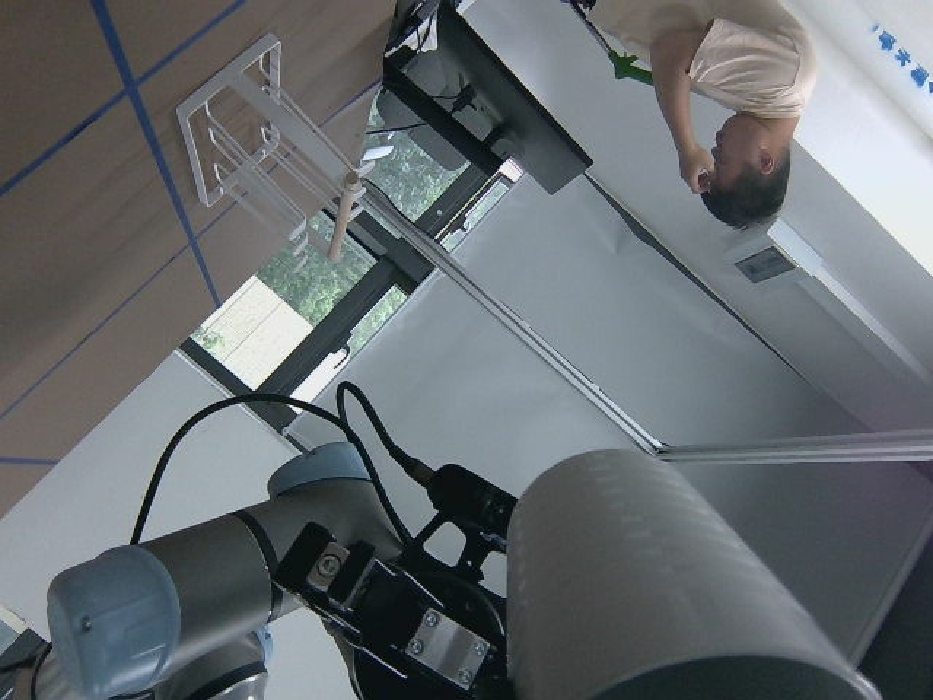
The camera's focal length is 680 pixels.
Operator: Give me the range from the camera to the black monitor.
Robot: ~48.9 in
